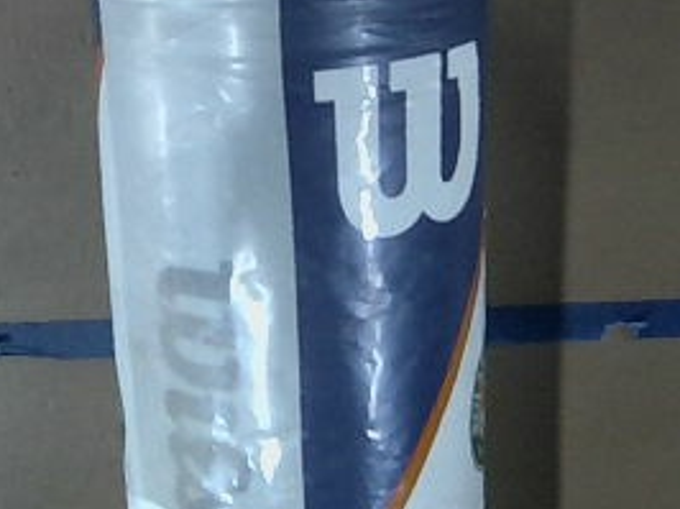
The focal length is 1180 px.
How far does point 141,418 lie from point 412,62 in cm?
8.6

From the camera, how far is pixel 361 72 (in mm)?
192

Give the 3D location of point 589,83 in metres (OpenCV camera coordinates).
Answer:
(0.055, -0.039, 0.271)

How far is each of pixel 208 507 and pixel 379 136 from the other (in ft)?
0.25

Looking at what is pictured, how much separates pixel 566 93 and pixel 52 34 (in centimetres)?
11.5

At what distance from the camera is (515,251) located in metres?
0.28

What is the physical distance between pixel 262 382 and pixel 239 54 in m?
0.06

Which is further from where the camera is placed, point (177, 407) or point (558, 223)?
point (558, 223)

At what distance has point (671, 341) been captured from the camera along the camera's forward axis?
0.968 ft

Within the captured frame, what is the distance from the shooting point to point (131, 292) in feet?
0.71

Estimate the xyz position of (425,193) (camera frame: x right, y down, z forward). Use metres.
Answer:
(0.014, -0.011, 0.205)

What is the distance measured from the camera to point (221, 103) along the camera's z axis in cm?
19.4

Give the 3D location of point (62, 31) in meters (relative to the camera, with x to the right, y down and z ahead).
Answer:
(-0.061, -0.049, 0.252)

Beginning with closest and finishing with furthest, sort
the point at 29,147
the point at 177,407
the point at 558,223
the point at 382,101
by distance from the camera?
the point at 382,101, the point at 177,407, the point at 29,147, the point at 558,223

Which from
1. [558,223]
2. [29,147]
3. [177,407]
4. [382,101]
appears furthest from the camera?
[558,223]

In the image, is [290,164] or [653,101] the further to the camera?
[653,101]

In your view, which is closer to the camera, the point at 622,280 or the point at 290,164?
the point at 290,164

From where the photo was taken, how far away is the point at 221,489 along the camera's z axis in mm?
219

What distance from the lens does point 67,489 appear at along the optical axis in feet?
0.95

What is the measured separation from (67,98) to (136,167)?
0.202 feet

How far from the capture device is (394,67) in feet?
0.64

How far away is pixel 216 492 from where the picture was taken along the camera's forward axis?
0.719ft

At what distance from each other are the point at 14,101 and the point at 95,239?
1.46 inches
